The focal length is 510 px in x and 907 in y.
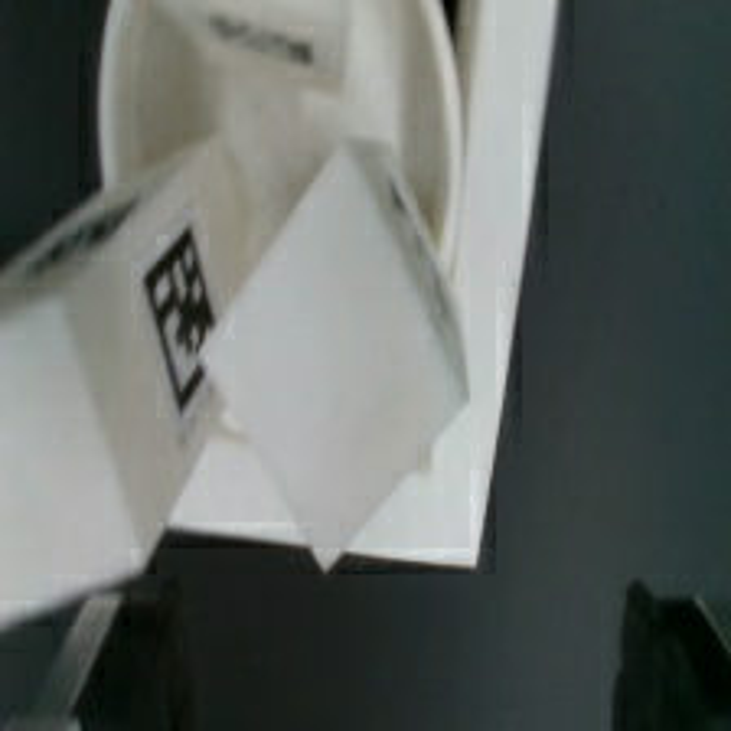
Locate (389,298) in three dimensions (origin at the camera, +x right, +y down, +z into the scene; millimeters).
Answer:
(3, -6, 88)

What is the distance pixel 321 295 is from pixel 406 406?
19mm

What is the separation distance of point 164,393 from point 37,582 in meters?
0.030

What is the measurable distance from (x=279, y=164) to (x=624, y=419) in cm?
14.1

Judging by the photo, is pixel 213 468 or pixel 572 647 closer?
pixel 213 468

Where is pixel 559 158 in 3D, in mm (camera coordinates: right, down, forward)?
(64, -39, 176)

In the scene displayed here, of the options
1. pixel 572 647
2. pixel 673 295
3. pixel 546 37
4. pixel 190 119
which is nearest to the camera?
pixel 546 37

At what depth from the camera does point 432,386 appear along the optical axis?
0.092 meters

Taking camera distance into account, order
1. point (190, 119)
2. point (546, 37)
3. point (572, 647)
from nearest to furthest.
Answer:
point (546, 37) < point (190, 119) < point (572, 647)

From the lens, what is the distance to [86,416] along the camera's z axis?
3.68 inches

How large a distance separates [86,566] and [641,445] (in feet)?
0.626

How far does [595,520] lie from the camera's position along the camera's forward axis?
8.26 inches

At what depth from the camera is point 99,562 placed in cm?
9.9

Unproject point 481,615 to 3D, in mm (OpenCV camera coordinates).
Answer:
(47, 61, 219)

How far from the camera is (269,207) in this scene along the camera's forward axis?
0.549ft

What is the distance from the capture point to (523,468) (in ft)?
0.667

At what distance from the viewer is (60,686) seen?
66 millimetres

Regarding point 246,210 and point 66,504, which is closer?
point 66,504

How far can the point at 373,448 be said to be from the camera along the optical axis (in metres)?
0.094

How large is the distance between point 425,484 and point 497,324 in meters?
0.038

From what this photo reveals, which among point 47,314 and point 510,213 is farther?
point 510,213

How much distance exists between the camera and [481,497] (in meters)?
0.171

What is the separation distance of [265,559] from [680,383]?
0.544ft
